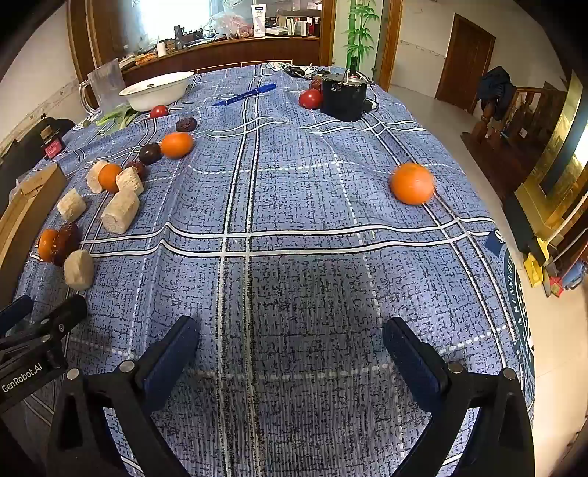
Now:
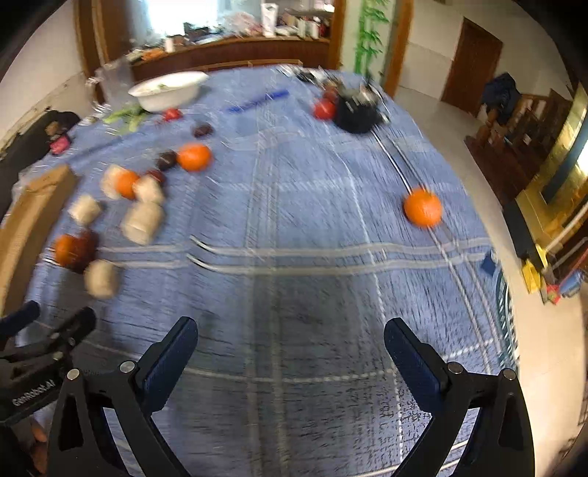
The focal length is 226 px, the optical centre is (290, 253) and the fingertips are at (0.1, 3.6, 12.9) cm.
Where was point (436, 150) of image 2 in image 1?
[429, 133]
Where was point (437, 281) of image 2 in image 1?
[438, 261]
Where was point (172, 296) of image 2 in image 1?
[144, 284]
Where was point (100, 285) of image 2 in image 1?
[75, 274]
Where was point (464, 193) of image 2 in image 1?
[461, 173]
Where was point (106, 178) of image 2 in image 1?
[91, 174]
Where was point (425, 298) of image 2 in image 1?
[424, 280]
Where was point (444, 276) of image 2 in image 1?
[446, 256]
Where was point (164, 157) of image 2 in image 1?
[147, 150]
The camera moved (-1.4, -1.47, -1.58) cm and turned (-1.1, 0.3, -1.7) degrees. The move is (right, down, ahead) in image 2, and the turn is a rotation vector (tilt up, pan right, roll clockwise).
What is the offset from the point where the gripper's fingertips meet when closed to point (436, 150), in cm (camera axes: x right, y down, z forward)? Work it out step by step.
Same point in image 1: (429, 133)
Lens distortion: too large to triangulate
Depth by eye ≈ 22.5 cm
Right of the camera ≈ 18.8 cm
Down from the camera ≈ -13.2 cm
Offset = (right, down, depth) − fingertips = (18.8, -13.2, 22.5) − (0.1, 3.6, 12.9) = (18.7, -16.8, 9.6) cm
Between the fingers? no
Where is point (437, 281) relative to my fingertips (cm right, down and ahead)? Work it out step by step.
Same point in image 1: (438, 261)
Lens distortion: too large to triangulate
Depth by eye ≈ 14.1 cm
Right of the camera ≈ 10.9 cm
Down from the camera ≈ 2.1 cm
Offset = (right, down, depth) − fingertips = (10.9, 2.1, 14.1) − (0.1, 3.6, 12.9) = (10.8, -1.5, 1.2) cm
Between the fingers? no
